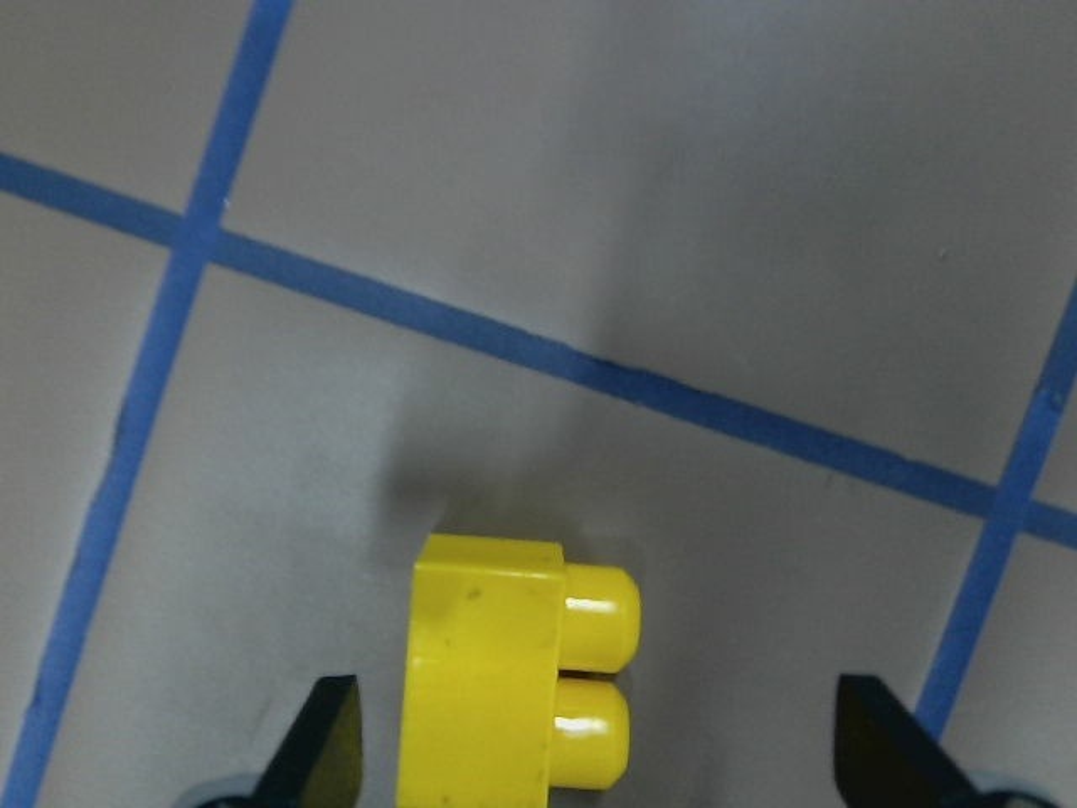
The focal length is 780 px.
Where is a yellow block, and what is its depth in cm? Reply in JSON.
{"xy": [507, 615], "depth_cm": 19.1}
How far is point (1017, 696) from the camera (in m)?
0.224
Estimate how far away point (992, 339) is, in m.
0.217
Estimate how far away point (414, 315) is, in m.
0.214
